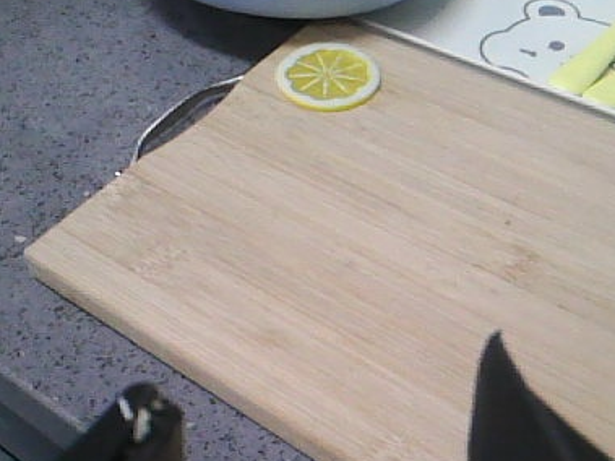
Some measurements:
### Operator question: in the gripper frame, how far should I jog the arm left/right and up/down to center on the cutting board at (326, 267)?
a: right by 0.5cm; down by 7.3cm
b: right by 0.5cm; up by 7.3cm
a: right by 0.5cm; down by 7.3cm

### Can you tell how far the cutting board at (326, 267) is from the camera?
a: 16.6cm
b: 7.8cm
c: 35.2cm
c: 35.2cm

